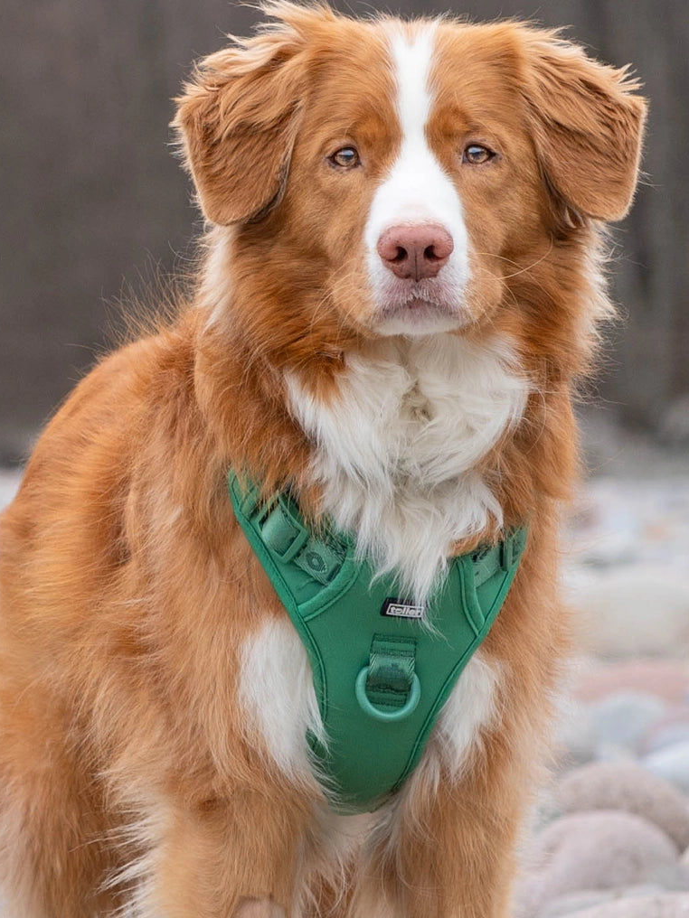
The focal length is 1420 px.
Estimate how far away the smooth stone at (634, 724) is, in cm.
627.0
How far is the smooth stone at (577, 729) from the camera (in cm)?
577.0
